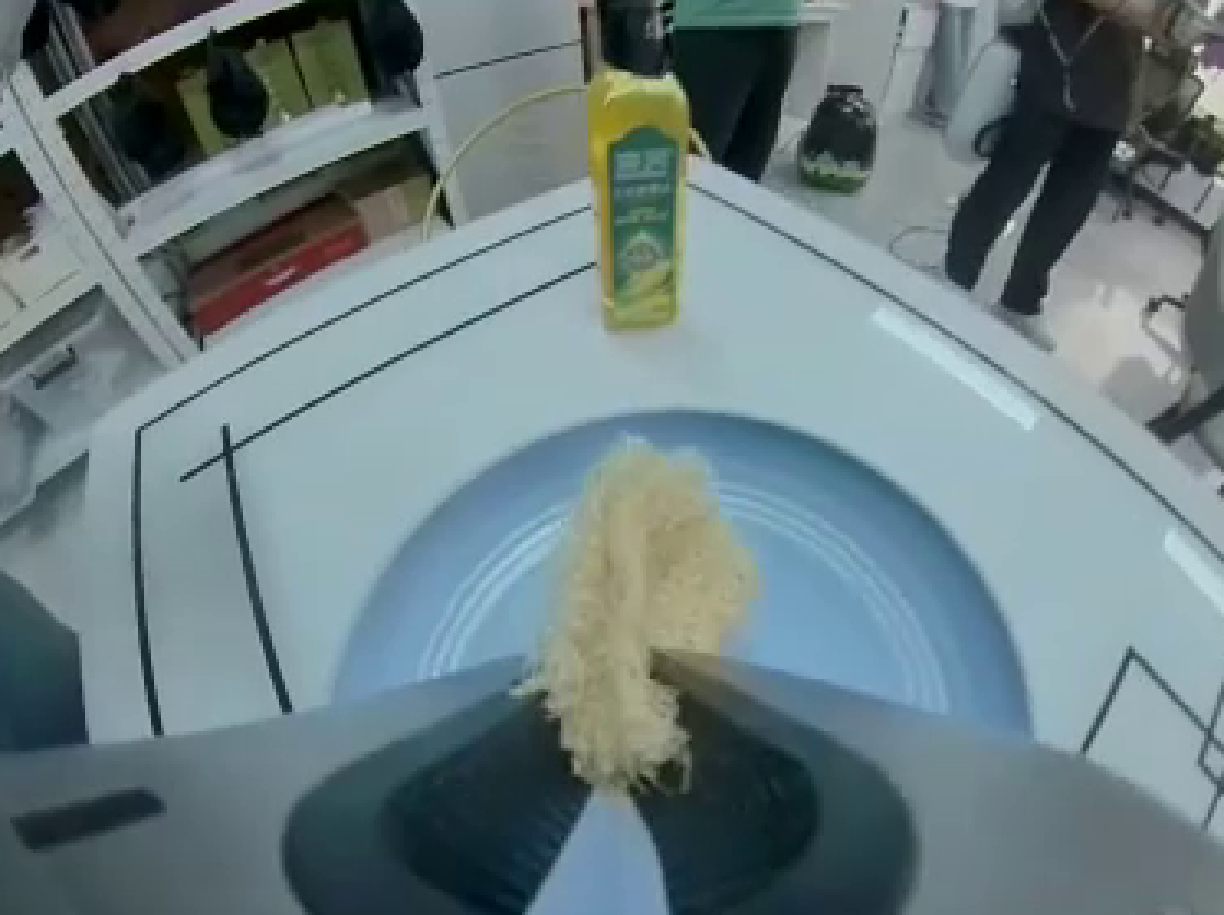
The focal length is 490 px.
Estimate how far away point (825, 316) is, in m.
0.313
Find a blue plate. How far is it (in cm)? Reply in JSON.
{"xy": [871, 601], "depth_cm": 18.4}
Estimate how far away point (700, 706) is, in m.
0.078
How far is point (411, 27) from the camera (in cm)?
104.9
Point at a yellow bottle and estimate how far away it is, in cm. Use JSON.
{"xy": [638, 122], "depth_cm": 21.4}
